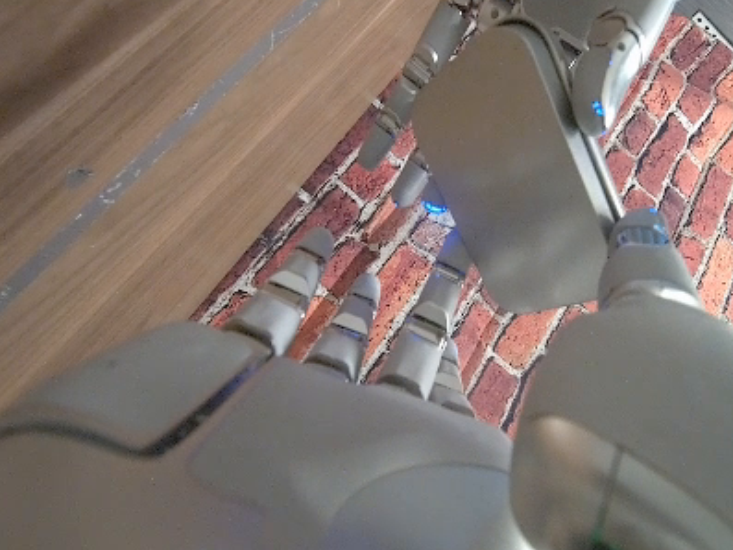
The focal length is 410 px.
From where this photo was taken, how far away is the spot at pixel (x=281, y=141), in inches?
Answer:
19.5 in or so.
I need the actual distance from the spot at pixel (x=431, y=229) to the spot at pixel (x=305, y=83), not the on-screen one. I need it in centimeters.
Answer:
roughly 25.3 cm
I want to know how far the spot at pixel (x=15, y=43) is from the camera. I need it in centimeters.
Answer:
22.6 cm.
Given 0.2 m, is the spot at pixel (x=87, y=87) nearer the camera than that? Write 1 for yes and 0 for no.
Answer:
0
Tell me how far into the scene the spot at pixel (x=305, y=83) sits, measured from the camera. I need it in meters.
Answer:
Around 0.467 m.
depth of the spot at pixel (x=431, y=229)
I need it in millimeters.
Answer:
The depth is 617 mm.
